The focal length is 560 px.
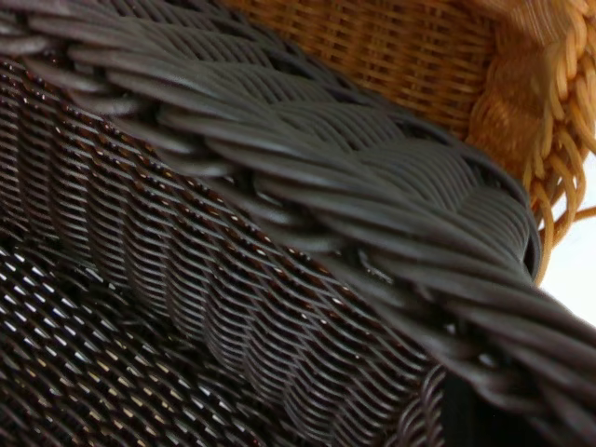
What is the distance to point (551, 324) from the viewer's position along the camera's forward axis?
9.7cm

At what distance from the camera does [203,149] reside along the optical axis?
0.380 ft

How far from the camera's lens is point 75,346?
284mm

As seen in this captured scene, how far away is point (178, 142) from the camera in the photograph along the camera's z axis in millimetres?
117

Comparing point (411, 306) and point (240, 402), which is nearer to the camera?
point (411, 306)

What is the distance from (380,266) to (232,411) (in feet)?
0.598

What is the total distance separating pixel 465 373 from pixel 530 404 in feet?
0.037

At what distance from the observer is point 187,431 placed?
10.37 inches

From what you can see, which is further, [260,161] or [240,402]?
[240,402]

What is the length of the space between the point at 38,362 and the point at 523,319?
253mm

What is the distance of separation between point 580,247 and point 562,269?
0.015 meters

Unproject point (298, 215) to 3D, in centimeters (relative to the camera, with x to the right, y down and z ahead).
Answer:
(0.1, -0.3, 11.0)

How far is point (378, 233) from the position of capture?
0.105 meters

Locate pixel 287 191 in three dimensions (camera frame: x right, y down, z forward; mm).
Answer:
(-1, -7, 109)

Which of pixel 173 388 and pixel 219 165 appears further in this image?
pixel 173 388

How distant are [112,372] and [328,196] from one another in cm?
20.8

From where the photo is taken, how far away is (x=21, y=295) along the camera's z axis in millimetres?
297

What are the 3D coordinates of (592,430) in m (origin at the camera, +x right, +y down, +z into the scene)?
(0.049, 0.033, 0.094)

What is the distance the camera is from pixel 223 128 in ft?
0.372

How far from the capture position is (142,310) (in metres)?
0.283
